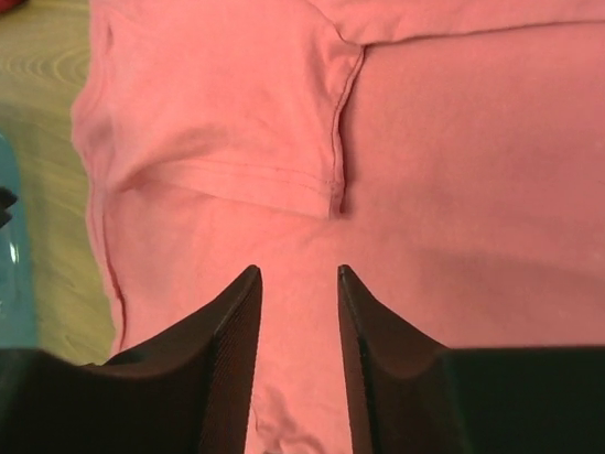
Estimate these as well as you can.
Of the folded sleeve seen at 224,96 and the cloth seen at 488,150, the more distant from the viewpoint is the folded sleeve.
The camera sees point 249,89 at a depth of 0.248 m.
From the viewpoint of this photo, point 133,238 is 0.359 m away.
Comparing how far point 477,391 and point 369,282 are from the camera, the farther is point 369,282.
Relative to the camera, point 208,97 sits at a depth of 0.269 m.
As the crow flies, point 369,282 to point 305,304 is 0.047 m.
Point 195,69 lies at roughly 0.279 m from the camera.
